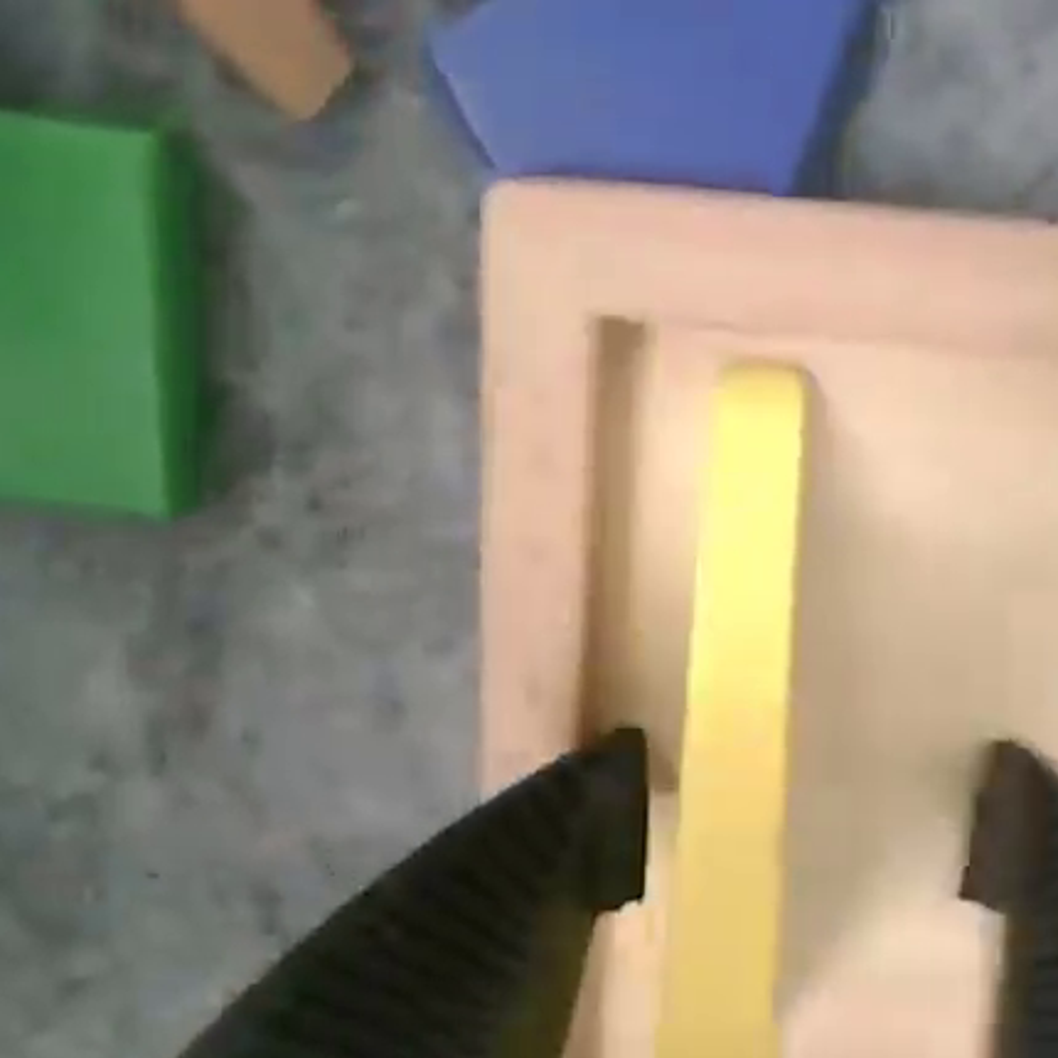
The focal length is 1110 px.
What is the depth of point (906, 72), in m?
0.118
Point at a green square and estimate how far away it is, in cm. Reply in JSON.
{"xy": [50, 232], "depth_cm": 11.2}
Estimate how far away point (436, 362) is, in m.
0.128
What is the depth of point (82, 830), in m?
0.149
